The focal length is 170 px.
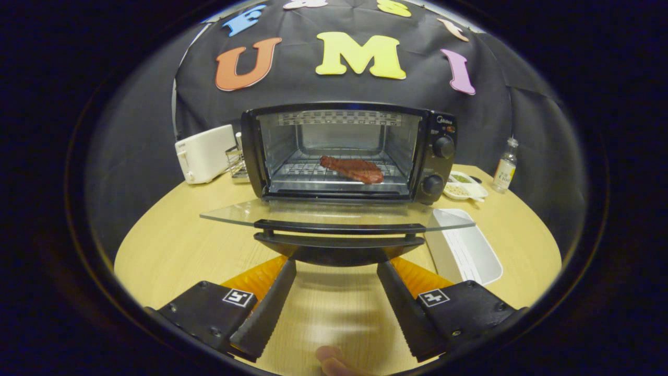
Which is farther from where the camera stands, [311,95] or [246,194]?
[311,95]

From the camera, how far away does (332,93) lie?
52.0 cm

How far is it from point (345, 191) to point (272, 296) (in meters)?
0.225

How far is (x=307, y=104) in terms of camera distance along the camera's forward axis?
0.204 meters

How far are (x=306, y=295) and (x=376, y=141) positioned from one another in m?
0.450

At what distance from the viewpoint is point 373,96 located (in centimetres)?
52.2

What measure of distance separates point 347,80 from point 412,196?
21.23 inches

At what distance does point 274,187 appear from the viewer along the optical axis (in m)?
0.284

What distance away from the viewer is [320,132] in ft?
1.489

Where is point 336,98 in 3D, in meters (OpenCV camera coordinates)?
(-0.007, -0.389, 0.531)

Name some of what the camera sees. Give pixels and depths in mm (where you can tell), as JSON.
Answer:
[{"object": "white toaster", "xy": [204, 154], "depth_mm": 354}, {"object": "small wire rack", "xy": [238, 163]}, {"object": "black door handle", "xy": [340, 228]}, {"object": "white tray", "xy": [469, 250]}, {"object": "small bottle", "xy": [504, 167]}, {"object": "black toaster oven", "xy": [438, 156], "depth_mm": 225}]

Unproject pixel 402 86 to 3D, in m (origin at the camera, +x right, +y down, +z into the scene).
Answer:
(0.245, -0.464, 0.490)

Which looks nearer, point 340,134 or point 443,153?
point 443,153

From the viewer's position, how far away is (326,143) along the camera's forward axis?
472mm

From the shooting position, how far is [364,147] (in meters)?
0.469

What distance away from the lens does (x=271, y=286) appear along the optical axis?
85 millimetres

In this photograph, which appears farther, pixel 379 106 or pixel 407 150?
pixel 407 150

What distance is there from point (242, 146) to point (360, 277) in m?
0.273
